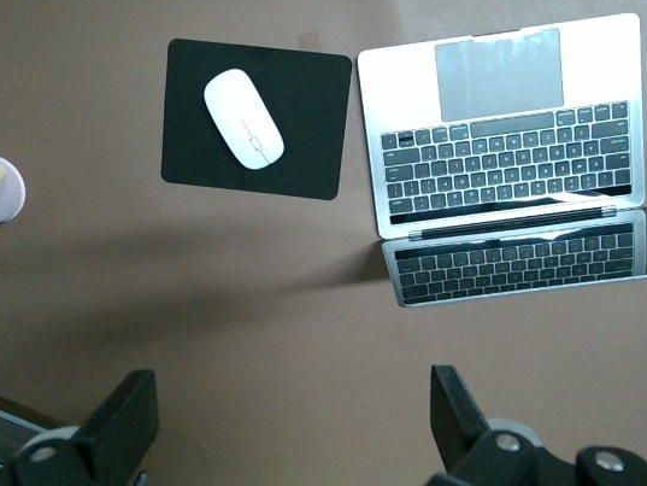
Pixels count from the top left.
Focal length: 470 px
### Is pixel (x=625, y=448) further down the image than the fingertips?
Yes.

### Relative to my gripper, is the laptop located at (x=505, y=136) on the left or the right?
Right, that's it.

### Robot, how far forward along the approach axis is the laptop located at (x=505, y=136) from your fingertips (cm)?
Around 35.8 cm to go.

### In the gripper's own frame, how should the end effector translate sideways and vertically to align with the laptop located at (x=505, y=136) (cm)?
Move 20.7 cm right and 10.3 cm up.

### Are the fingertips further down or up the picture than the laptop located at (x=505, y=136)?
The fingertips are further down in the picture.

